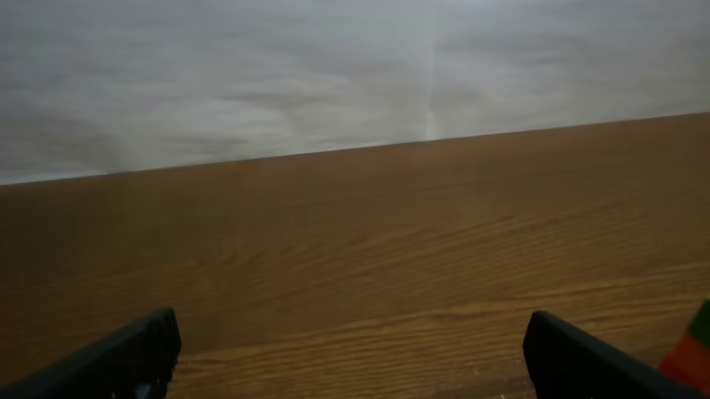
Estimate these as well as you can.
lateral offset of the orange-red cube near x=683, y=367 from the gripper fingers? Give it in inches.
Right by 8.0 inches.
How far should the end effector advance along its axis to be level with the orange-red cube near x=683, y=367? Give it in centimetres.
9.4 centimetres.
